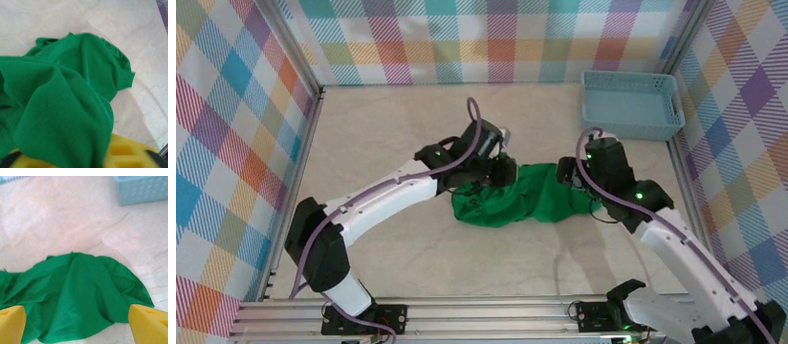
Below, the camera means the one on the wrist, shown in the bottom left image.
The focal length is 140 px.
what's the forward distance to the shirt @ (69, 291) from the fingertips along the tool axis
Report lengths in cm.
14.8 centimeters
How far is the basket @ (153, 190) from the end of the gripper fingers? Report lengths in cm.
32.4 centimeters
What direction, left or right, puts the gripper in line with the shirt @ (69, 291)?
left
